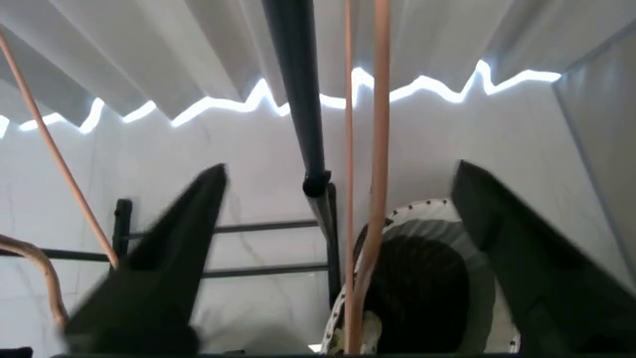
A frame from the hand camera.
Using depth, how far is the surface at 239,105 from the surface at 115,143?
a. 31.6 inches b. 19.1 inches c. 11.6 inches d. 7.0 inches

b. 19.1 inches

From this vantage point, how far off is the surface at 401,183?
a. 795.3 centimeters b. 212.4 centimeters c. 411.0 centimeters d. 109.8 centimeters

d. 109.8 centimeters

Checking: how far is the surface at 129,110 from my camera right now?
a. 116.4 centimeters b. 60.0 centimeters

a. 116.4 centimeters

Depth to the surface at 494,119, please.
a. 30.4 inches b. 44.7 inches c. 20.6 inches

b. 44.7 inches

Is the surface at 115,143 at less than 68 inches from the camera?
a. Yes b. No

a. Yes

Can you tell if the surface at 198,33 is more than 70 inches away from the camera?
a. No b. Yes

a. No

